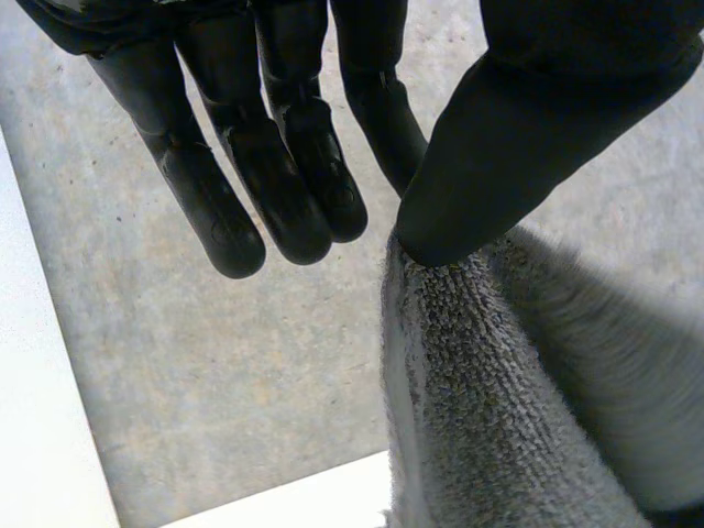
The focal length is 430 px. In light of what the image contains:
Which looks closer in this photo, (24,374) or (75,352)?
(24,374)

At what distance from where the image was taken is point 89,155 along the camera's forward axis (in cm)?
65.1

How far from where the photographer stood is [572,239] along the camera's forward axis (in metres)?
0.729

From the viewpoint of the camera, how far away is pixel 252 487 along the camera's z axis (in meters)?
0.670

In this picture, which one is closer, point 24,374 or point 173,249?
point 24,374

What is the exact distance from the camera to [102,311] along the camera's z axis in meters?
0.651

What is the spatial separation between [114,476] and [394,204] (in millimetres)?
601

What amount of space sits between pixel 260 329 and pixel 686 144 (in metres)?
0.802

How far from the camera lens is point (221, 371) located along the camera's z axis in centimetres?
66.8

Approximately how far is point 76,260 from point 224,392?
0.987ft

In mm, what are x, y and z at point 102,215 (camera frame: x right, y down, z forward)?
(-381, -80, 652)

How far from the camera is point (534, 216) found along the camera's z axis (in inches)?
28.33

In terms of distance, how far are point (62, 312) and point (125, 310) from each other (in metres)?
0.092

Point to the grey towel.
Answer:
[484,395]

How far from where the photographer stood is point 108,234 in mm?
653

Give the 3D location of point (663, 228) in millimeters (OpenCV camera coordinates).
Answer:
(542, -69, 747)

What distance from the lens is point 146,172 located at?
25.97 inches

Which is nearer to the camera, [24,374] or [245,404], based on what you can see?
[24,374]
